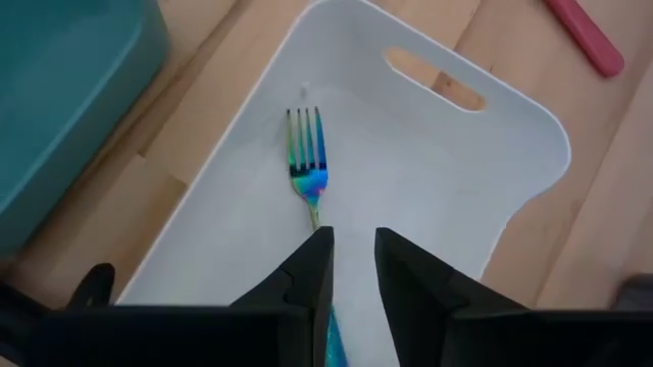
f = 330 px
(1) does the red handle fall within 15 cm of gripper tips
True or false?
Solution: False
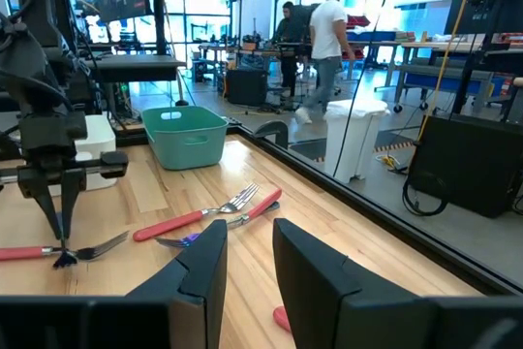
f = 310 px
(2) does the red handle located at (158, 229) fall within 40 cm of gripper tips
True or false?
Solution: True
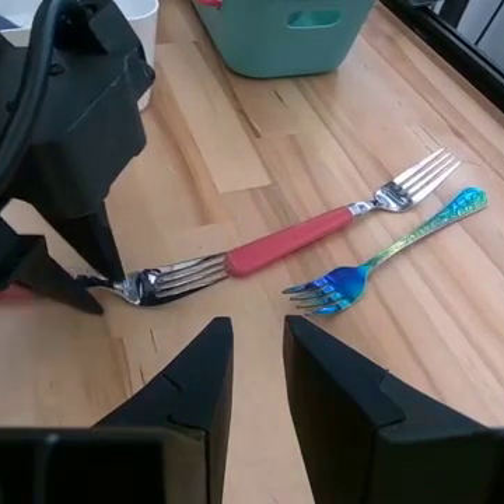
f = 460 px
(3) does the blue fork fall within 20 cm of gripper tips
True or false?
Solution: True
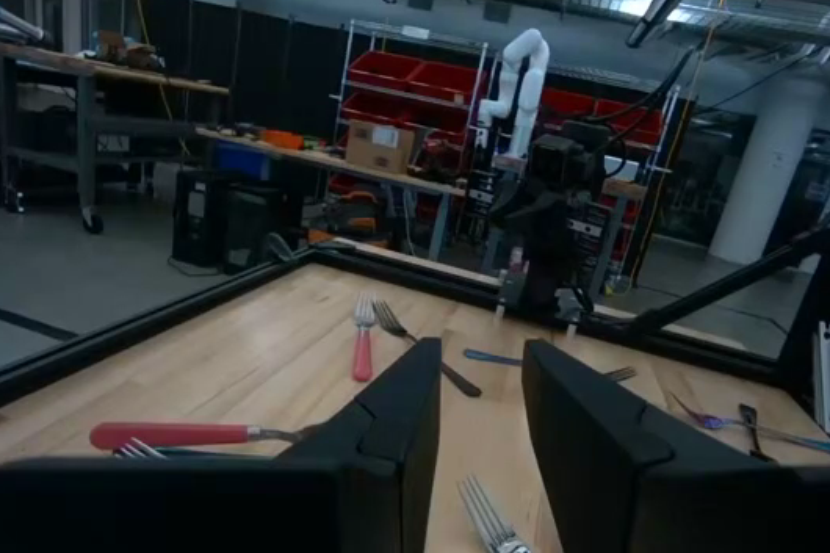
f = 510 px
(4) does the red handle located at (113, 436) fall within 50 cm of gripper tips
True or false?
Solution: True
